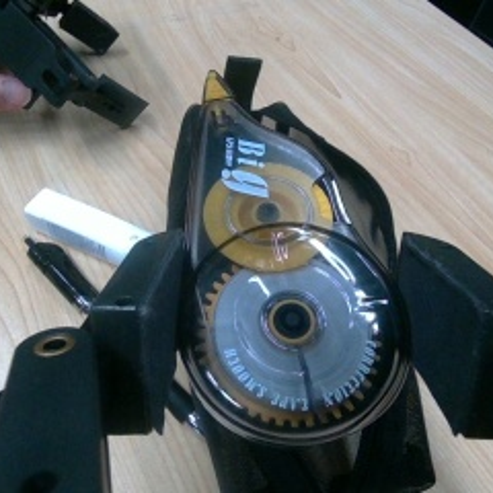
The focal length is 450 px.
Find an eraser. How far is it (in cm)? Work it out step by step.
Pixel: (68, 220)
Opposite edges: (76, 246), (92, 209)
Apparent span = sqrt((92 - 76)^2 + (246 - 209)^2) = 40 px
Physical span: about 2.2 cm
Distance from the camera = focal length * physical span / apparent span = 450 * 2.2 / 40 = 24.8 cm
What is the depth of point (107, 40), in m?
0.36
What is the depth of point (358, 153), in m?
0.32
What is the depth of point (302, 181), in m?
0.11
